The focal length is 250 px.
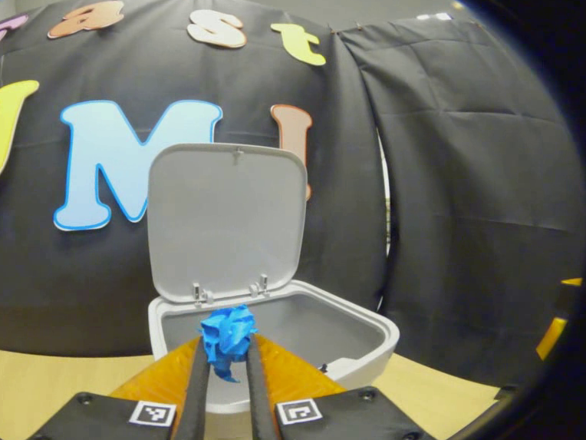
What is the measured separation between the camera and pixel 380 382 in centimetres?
41.7

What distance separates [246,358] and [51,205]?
0.520 meters

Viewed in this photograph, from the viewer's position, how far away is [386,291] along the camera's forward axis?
2.748 feet

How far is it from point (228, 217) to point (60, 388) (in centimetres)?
53.9

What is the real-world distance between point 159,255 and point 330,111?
2.791 ft

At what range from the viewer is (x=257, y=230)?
332 millimetres

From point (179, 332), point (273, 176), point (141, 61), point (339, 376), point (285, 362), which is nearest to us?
point (285, 362)

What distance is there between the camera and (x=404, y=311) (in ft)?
2.468

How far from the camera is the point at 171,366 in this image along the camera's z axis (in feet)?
0.283

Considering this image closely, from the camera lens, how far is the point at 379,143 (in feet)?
3.054

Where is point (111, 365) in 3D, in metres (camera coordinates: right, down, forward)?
(-0.383, 0.386, 0.351)

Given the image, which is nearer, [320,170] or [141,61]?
[141,61]

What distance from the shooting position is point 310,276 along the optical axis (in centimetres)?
78.8

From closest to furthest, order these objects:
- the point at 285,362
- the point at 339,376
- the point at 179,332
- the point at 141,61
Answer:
the point at 285,362
the point at 339,376
the point at 179,332
the point at 141,61

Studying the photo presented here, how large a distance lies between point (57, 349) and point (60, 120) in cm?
63.5

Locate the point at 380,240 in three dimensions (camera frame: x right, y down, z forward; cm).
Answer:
(33.4, 8.2, 88.0)

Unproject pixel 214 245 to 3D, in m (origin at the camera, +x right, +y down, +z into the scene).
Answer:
(-0.098, 0.036, 0.295)

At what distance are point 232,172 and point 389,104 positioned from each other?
37.42 inches

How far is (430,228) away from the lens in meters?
0.757

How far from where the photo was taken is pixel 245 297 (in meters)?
0.313

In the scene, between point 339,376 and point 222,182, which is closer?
point 339,376

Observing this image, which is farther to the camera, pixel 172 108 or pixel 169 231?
pixel 172 108

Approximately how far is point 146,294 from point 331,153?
0.752 m
